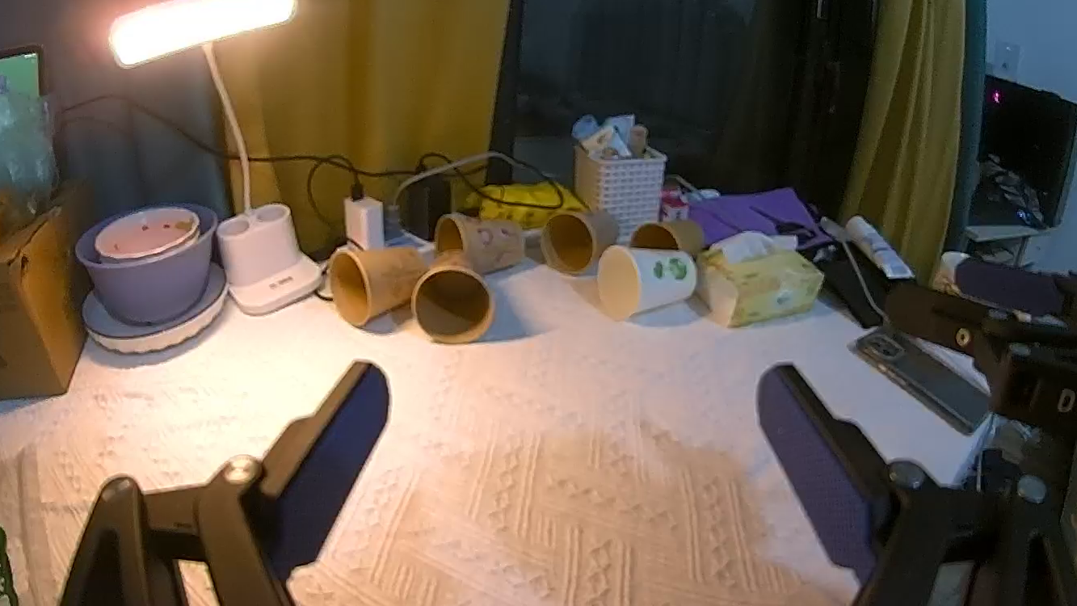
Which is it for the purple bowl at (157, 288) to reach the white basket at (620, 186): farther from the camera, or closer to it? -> Farther
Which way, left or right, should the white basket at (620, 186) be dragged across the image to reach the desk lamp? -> Left
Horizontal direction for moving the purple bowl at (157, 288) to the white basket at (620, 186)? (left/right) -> Right
